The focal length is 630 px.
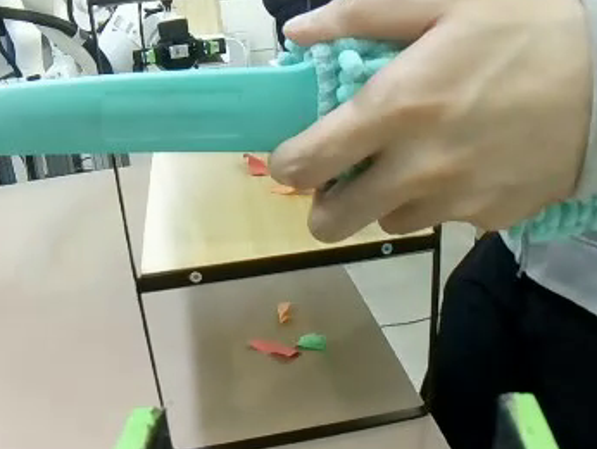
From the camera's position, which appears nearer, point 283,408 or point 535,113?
point 535,113

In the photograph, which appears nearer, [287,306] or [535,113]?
[535,113]

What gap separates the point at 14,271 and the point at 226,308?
32.5 cm

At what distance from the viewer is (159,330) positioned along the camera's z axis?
2.064 ft

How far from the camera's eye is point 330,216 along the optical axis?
0.22 meters

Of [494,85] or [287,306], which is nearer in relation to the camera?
[494,85]

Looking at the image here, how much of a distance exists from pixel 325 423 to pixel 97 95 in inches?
13.67

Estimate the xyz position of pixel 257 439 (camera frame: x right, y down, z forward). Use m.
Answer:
(-0.031, 0.167, 0.464)

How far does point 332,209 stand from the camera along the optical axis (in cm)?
21.5

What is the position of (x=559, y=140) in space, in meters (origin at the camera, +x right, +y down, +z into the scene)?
(0.087, -0.028, 0.193)

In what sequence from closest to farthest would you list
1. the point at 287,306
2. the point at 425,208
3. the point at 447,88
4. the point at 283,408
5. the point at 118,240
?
the point at 447,88, the point at 425,208, the point at 283,408, the point at 287,306, the point at 118,240

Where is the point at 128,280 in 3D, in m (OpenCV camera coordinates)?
(-0.207, 0.068, 0.739)

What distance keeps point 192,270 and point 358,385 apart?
0.21 metres

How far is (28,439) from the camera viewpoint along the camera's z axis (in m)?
0.48

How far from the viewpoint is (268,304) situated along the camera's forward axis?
0.67m

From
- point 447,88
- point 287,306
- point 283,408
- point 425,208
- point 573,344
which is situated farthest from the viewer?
point 287,306

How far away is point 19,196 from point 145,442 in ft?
3.46

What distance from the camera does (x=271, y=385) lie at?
53.3cm

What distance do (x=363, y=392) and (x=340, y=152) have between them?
360mm

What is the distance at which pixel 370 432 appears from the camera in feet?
1.53

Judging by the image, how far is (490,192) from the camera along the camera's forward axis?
7.95 inches

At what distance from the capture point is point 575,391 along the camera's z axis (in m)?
0.58

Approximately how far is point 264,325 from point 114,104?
1.430 ft
